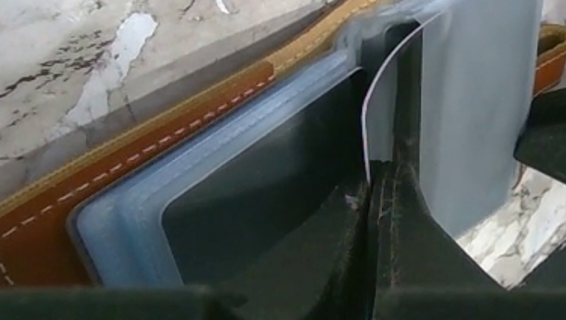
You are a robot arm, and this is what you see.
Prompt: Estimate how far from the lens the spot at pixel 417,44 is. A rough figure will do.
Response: ~15cm

